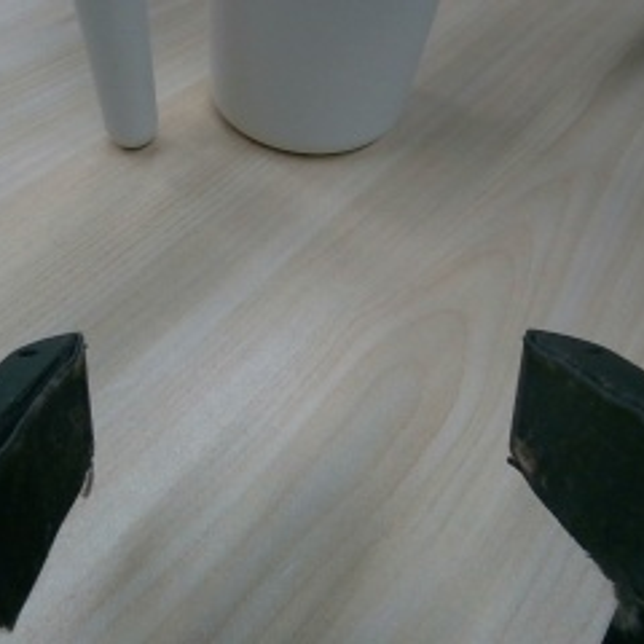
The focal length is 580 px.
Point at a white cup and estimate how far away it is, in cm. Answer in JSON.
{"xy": [315, 60], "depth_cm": 16.9}
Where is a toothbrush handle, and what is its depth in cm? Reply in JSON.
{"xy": [122, 92], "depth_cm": 17.4}
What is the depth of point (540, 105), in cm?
22.9
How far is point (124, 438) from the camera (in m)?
0.14
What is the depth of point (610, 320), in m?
0.17
